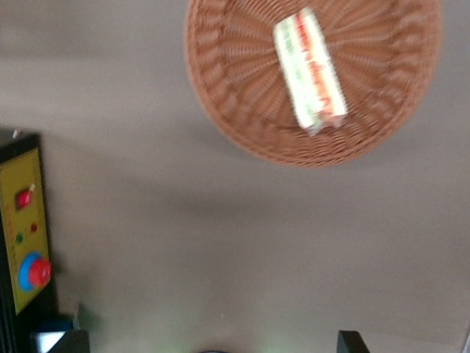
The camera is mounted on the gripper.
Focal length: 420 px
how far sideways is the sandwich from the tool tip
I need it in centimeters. Right: 8.5 cm.
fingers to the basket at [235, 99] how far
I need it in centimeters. 43.8 cm.
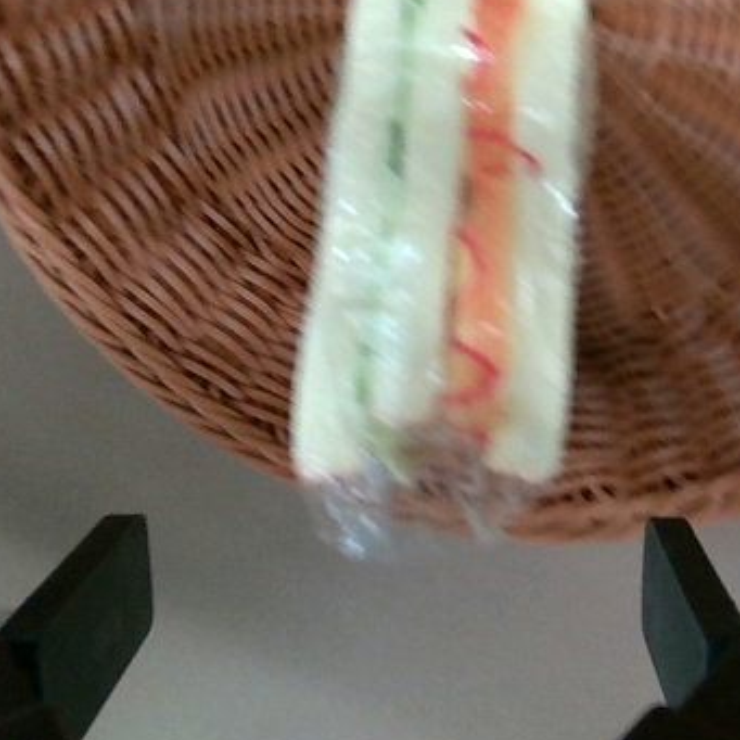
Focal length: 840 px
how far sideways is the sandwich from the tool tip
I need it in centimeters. Right: 0.9 cm.
